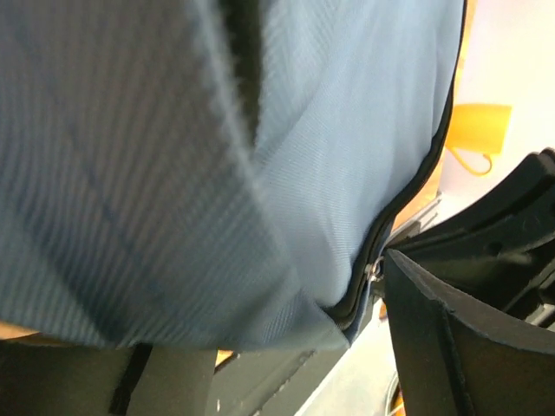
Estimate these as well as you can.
Operator: I'd like to know which is nearer the camera: the spot at (507, 181) or the spot at (458, 306).
Robot: The spot at (458, 306).
Operator: depth from camera for the spot at (529, 191)
In inches, please.
Robot: Approximately 6.9 inches.
Operator: Work out how far the spot at (529, 191) is from the spot at (306, 376). In inches, please.
Robot: Approximately 10.1 inches.
Operator: Would the spot at (342, 387) be farther from the viewpoint than the spot at (91, 188)?
Robot: Yes.
Operator: i need the depth for the spot at (306, 376)
In inches, please.
Robot: Approximately 13.6 inches.
Operator: Camera-to-spot at (458, 379) range, in inches?
Robot: Approximately 2.9 inches.
